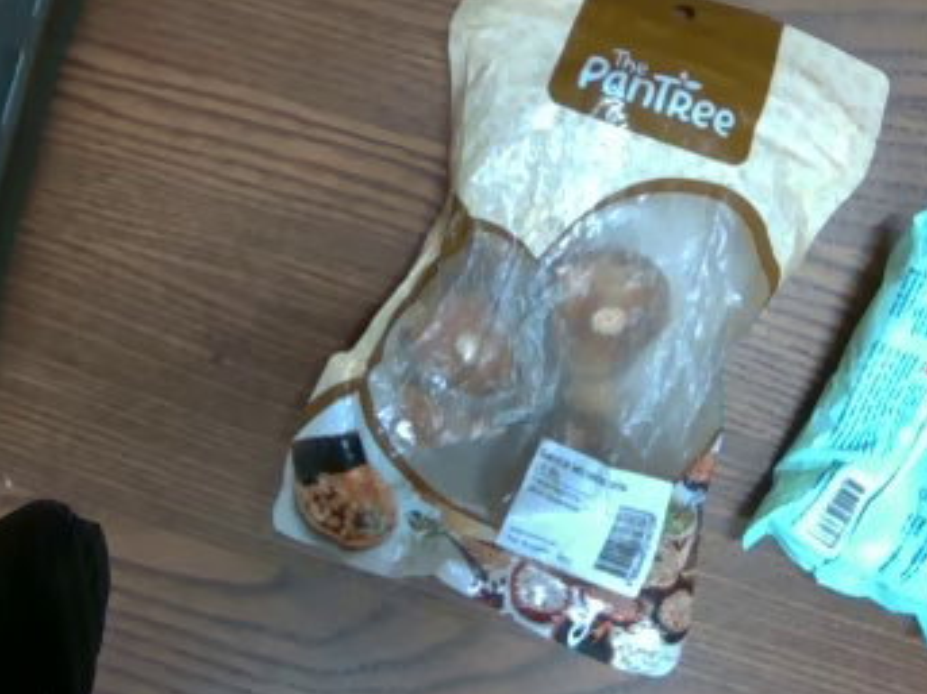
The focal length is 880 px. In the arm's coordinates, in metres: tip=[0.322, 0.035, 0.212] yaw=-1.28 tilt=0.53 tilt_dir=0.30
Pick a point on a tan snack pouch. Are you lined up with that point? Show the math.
Tan snack pouch: pixel (501, 463)
Where the gripper would land: (512, 395)
Error right in the picture ≈ -0.003 m
Error up in the picture ≈ -0.022 m
Picture right, in the arm's axes = (cos(yaw), sin(yaw)) = (cos(-1.28), sin(-1.28)) = (0.287, -0.958)
Picture up, in the arm's axes = (-sin(yaw), cos(yaw)) = (0.958, 0.287)
Move = error right · picture right + error up · picture up = -0.003 · (0.287, -0.958) + (-0.022) · (0.958, 0.287) = (-0.022, -0.003) m
Target = tip + move = (0.322, 0.035) + (-0.022, -0.003) = (0.300, 0.032) m
Length of the move = √((-0.022)² + (-0.003)²) = 0.022 m
Lined up (within 0.02 m)? 0.022 ≥ 0.02, so no
